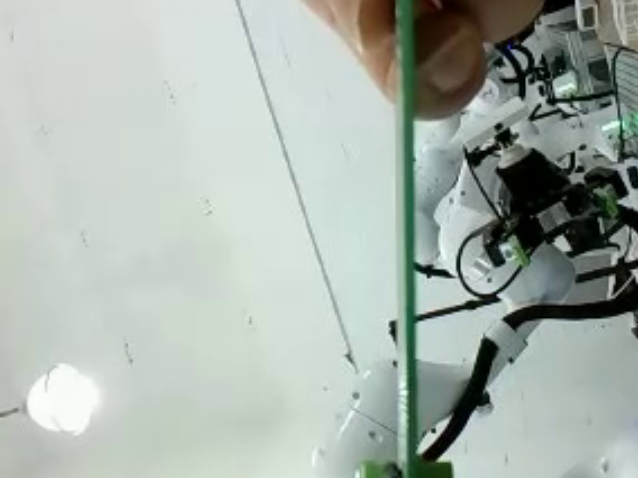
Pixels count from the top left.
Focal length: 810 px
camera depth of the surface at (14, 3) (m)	5.0
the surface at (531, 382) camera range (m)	5.2
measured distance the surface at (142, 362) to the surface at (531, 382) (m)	2.8
